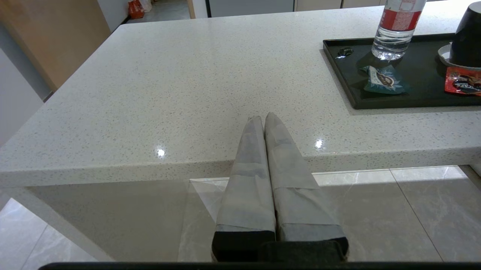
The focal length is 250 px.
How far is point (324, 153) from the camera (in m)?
0.335
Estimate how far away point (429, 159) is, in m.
0.335
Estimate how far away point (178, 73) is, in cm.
51.9
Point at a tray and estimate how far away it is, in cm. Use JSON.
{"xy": [419, 66], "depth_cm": 46.8}
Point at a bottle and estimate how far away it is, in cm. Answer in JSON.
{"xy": [401, 13], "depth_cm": 43.5}
